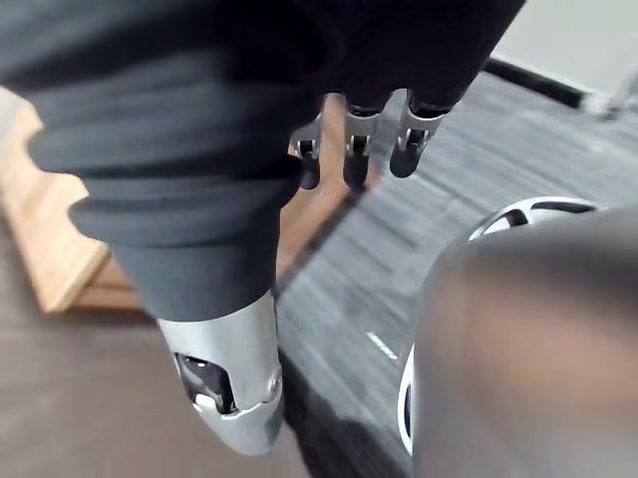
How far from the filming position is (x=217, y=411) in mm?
77

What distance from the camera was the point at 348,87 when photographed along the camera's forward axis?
3.35 inches

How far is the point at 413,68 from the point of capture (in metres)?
0.082

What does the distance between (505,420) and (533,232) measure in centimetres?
12.6

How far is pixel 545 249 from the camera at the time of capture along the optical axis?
0.537 ft

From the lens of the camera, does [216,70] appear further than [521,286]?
No

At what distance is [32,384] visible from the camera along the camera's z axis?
1.140ft

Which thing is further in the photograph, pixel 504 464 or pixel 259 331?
pixel 504 464

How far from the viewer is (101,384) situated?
390 mm

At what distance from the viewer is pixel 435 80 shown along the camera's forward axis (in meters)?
0.089

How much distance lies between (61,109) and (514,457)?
15.4 cm

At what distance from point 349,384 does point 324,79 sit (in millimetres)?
690

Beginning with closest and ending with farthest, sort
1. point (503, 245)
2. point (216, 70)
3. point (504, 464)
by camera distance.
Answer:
point (216, 70), point (504, 464), point (503, 245)

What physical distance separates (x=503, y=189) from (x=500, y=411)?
26.63 inches

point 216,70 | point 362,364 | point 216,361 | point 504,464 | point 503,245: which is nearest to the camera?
point 216,70

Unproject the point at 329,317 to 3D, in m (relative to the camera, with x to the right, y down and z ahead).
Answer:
(0.044, 0.161, 0.721)

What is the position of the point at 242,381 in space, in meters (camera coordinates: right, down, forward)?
(-0.018, 0.034, 0.077)

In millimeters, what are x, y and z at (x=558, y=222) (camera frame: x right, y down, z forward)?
(144, -16, 175)

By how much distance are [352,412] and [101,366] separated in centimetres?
48.4

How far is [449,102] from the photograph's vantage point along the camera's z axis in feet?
0.353

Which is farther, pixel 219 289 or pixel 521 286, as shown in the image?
pixel 521 286

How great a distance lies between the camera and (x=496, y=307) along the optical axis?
16.4cm

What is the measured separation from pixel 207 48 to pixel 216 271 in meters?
0.038
